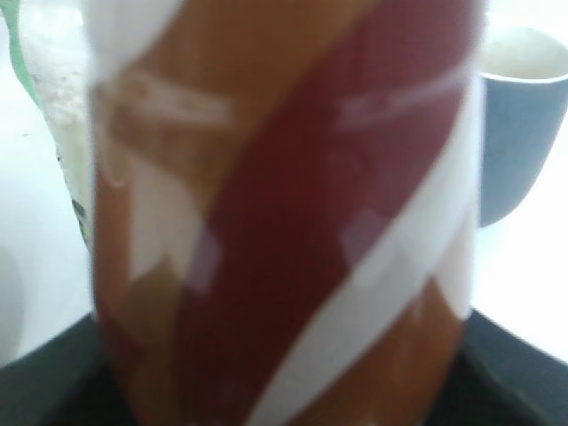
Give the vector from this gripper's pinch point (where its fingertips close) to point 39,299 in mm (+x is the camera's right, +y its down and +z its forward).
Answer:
(-94, 14, 49)

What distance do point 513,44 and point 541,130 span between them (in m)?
0.060

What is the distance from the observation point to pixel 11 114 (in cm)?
26.1

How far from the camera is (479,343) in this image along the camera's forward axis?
0.248ft

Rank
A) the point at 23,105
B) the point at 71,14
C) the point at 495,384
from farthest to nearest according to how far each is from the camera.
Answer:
the point at 23,105 > the point at 71,14 > the point at 495,384

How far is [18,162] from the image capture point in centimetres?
23.0

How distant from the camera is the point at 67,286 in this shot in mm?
176

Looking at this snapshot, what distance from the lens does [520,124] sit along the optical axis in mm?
173

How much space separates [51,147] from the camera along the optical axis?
9.46 inches

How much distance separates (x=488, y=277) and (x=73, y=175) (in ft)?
0.576

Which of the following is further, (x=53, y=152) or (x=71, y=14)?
(x=53, y=152)

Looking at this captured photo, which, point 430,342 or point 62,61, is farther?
point 62,61

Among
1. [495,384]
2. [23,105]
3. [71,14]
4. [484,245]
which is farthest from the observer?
[23,105]

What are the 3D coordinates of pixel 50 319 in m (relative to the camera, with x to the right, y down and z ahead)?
(-0.088, 0.046, 0.164)

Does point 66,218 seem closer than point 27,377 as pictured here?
No

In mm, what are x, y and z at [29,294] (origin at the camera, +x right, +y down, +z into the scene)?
(-100, 38, 172)

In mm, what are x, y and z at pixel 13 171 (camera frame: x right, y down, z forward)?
(-139, -13, 224)

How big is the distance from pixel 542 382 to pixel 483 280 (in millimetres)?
143

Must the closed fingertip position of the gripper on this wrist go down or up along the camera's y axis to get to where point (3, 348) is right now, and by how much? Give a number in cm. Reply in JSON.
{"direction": "down", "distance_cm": 2.8}

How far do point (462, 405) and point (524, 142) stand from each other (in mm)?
145

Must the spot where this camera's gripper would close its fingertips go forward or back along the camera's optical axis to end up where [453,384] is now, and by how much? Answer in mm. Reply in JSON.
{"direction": "back", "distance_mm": 52}

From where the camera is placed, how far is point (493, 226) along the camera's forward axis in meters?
0.222

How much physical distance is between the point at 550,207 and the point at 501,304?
0.082 m

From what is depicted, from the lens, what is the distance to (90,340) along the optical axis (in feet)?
0.258

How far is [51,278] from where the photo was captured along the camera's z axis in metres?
0.178

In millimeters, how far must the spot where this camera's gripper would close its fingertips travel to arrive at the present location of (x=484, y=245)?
133

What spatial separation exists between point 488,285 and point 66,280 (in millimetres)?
180
